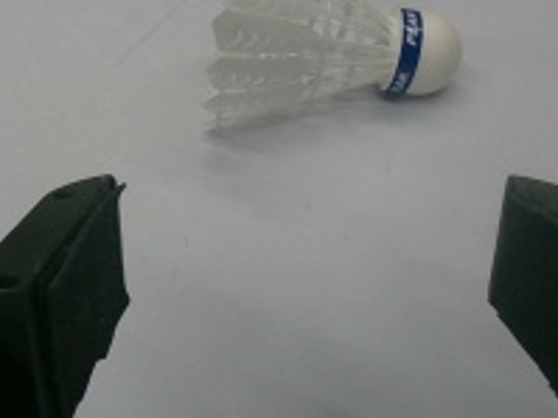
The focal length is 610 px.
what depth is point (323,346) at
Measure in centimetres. approx. 14.5 cm
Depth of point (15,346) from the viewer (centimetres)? approx. 6.8 cm
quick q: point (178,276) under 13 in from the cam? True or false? true
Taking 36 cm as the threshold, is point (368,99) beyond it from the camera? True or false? false
